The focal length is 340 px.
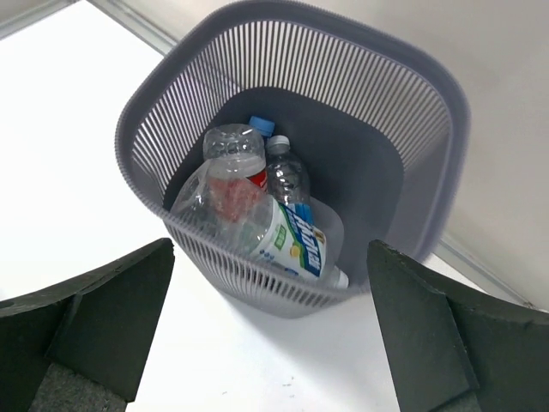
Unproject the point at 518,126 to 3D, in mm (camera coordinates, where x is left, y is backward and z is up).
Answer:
(-259, -365, 84)

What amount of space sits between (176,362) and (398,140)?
388 mm

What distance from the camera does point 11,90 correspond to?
60.0 cm

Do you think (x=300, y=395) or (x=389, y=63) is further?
(x=300, y=395)

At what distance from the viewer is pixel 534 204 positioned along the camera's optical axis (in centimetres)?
41.7

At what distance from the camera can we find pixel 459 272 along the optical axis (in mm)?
540

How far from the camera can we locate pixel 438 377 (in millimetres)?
82

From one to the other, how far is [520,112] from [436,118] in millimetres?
122

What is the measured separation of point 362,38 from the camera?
317 millimetres

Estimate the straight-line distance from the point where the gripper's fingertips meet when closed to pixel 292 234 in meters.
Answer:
0.159

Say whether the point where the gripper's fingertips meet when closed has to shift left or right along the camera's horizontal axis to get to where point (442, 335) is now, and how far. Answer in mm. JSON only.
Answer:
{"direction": "right", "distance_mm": 44}

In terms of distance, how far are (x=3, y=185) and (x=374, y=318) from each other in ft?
1.974

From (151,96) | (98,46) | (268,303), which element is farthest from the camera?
(98,46)

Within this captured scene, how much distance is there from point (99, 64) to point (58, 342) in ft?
2.351

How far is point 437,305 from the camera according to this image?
0.082 meters

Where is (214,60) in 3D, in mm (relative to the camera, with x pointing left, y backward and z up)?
(65, -320, 136)

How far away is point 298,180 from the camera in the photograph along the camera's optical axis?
1.426 feet

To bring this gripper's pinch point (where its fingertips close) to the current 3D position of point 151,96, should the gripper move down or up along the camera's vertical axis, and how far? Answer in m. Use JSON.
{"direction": "up", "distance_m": 0.105}

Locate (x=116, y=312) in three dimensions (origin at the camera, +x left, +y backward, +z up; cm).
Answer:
(4.9, -9.9, -3.2)

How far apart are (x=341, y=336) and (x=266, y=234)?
261mm

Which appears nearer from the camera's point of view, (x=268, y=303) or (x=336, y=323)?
(x=268, y=303)

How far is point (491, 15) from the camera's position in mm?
311

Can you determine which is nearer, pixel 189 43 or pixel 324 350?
pixel 189 43

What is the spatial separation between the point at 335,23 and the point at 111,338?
32.0 cm

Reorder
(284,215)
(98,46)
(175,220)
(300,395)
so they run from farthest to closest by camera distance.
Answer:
(98,46)
(300,395)
(284,215)
(175,220)

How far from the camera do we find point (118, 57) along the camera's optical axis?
2.174 ft

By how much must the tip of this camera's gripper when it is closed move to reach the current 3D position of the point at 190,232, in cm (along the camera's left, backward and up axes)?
(5.3, -6.9, 0.1)
